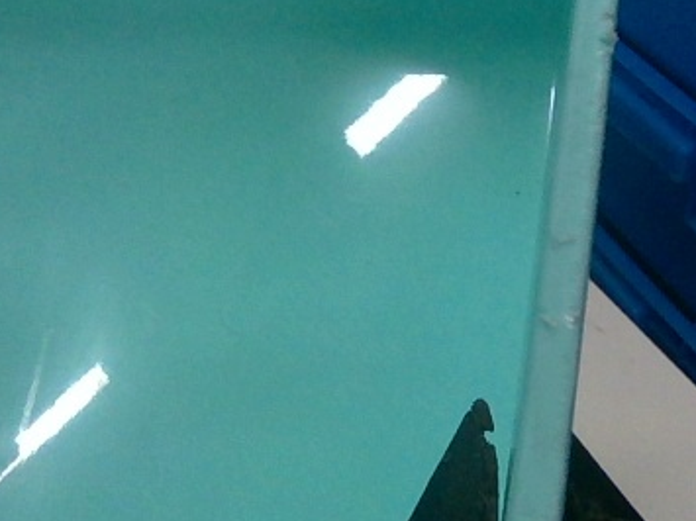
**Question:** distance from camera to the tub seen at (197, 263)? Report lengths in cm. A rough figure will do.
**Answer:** 17

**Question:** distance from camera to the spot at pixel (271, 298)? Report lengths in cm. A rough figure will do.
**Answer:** 17

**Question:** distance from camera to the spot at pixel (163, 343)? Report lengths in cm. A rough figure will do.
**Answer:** 17

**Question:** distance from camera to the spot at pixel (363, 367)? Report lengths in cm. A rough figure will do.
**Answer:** 16

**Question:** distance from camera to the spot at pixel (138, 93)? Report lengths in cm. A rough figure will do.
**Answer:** 19

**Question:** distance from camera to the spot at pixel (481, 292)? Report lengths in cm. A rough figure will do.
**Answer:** 15

